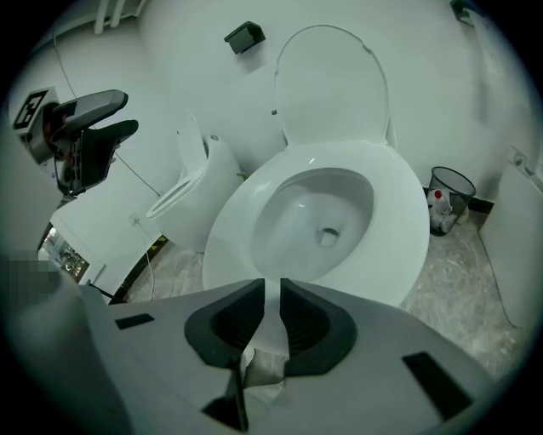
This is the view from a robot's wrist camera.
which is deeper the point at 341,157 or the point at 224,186 the point at 224,186
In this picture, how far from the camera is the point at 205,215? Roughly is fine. 65 cm
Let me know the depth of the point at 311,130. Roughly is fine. 36 cm
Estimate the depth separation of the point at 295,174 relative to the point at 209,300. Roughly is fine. 26 cm
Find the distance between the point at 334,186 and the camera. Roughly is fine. 34 cm
